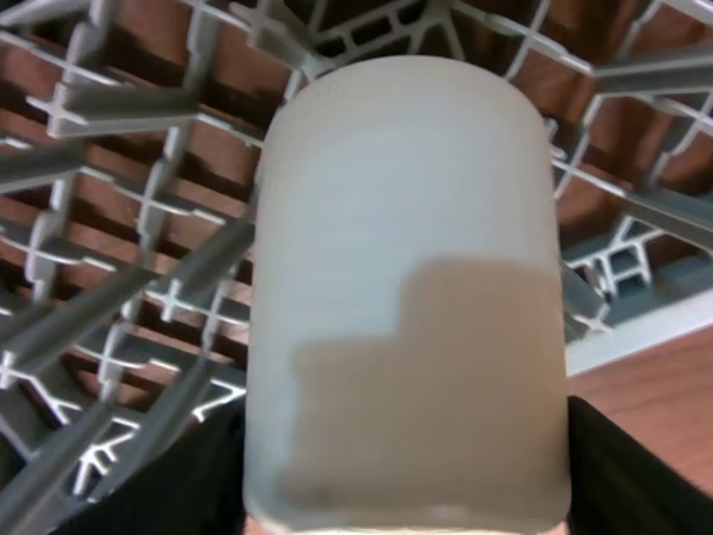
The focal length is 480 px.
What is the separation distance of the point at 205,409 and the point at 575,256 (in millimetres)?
186

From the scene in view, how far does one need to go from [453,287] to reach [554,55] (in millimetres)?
149

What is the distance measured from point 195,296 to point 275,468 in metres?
0.091

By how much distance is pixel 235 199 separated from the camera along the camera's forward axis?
0.220m

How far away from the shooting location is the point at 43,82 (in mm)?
201

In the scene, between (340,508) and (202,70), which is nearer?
(340,508)

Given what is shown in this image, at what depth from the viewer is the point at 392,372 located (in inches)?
2.89

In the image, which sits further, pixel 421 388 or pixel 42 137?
pixel 42 137

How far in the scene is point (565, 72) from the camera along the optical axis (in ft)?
0.619

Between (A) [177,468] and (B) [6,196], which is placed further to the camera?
(B) [6,196]

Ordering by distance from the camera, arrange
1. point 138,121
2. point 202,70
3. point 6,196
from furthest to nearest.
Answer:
1. point 6,196
2. point 202,70
3. point 138,121

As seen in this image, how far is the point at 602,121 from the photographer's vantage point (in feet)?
0.654

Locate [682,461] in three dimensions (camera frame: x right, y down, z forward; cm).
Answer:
(18.2, 10.9, 25.4)

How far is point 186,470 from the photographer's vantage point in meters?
0.072

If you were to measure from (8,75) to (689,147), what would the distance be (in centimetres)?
28.3

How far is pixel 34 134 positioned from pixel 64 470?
5.47 inches

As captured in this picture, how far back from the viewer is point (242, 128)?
0.650 ft

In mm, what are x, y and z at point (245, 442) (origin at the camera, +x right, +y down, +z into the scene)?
(-19, 31, 87)

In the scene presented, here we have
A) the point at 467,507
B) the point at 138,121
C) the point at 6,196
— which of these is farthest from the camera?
the point at 6,196

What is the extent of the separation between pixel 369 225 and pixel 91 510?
54mm

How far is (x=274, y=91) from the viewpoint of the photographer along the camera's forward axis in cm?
20.0

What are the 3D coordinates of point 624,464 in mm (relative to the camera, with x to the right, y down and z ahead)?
(39, 29, 67)

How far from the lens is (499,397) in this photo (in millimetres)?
73
